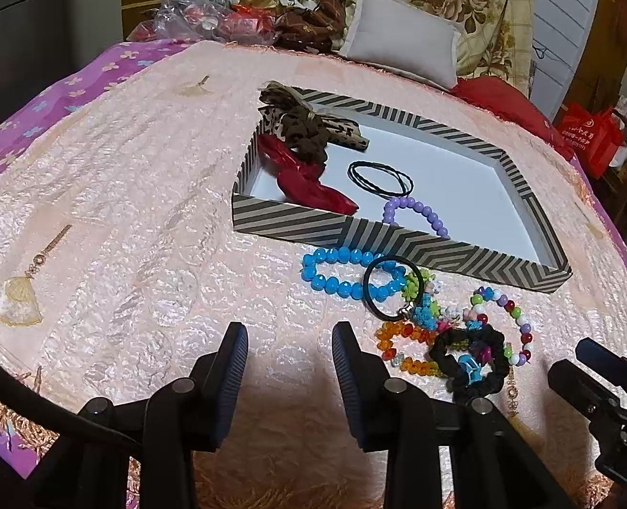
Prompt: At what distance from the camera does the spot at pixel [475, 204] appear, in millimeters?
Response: roughly 301 mm

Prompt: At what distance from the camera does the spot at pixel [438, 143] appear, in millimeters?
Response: roughly 363 mm

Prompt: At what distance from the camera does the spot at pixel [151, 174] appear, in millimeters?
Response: roughly 242 mm

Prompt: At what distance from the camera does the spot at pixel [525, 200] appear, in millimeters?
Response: roughly 302 mm

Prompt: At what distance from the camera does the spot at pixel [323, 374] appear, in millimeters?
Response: roughly 161 mm

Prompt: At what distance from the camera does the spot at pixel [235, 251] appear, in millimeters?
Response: roughly 204 mm

